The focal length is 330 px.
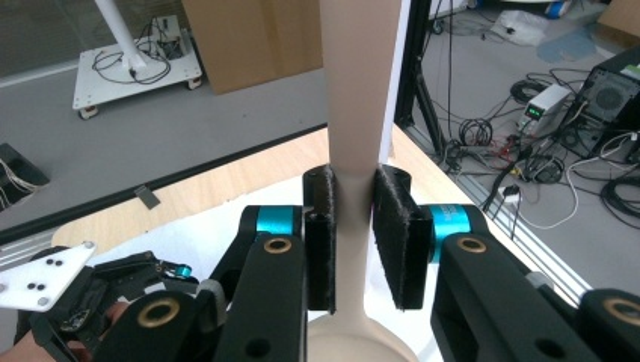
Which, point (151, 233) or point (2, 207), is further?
point (2, 207)

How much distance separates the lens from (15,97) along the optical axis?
1916 mm

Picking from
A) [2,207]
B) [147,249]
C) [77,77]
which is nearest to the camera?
[147,249]

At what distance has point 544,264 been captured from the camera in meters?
1.10

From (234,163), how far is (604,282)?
1.23 meters

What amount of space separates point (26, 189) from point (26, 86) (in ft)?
3.37

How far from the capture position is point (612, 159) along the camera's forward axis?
1.35 metres

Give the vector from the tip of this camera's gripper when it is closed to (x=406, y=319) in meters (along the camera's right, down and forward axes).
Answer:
(0.087, 0.147, 0.249)

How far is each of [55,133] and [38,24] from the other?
0.71 metres

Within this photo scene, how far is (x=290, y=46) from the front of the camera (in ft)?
5.80

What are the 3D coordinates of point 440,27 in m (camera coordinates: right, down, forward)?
(0.806, -1.022, 2.188)

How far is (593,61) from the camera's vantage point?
1.88 metres

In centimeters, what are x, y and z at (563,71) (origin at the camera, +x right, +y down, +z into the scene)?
(137.4, -61.1, 183.1)

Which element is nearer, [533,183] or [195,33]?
[533,183]

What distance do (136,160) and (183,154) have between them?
217 mm

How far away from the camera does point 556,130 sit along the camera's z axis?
4.629 ft

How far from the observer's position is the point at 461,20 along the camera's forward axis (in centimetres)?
231.3

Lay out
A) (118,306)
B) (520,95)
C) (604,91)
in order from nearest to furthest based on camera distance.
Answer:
(118,306)
(604,91)
(520,95)

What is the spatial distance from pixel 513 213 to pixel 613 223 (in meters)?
0.34

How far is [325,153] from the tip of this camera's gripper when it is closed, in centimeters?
47.1

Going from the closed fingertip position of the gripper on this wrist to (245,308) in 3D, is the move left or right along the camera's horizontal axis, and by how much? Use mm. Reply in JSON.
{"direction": "left", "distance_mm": 21}

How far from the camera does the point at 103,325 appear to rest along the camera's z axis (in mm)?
301

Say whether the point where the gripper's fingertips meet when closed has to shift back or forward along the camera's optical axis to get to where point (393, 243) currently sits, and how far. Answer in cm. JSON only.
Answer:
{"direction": "back", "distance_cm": 2.7}

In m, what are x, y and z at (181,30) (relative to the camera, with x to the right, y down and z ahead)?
(-0.867, -0.939, 2.050)

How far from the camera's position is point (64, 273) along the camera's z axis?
0.874 ft

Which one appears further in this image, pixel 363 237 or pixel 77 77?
pixel 77 77

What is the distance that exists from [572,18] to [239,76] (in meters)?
2.28
